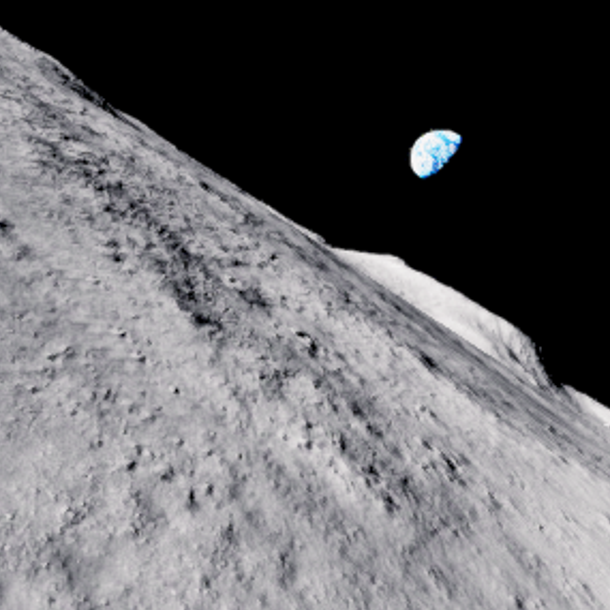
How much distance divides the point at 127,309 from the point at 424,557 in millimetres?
10452

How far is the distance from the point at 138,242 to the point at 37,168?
5.71 meters

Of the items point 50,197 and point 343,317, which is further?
point 343,317

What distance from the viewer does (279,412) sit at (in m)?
18.8

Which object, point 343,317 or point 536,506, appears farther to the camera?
point 343,317

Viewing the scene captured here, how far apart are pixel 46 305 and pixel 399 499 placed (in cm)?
978

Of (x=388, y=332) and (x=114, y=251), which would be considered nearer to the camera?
(x=114, y=251)

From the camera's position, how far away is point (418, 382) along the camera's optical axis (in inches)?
1277

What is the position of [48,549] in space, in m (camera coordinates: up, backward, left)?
(-3.35, -10.15, 3.40)

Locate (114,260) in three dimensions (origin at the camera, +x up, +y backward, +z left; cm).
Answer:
(146, -2354, 594)

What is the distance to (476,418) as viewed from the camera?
3134 cm

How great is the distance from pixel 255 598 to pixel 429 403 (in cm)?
1881

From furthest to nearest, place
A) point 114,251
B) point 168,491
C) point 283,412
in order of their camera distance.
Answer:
point 114,251
point 283,412
point 168,491

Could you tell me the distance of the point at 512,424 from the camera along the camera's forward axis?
35.1 meters

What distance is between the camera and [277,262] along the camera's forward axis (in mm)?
44802

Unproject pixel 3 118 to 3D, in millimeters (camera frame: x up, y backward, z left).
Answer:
(8832, -35047, 13885)

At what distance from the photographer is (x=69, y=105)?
2416 inches

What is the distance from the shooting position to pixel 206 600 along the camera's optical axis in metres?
10.7

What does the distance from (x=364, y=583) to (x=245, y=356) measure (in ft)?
32.0

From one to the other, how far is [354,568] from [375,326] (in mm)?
30321

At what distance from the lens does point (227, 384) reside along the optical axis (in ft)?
61.6

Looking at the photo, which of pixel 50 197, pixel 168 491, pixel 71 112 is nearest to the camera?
pixel 168 491

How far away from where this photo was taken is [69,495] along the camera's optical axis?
11.4 metres
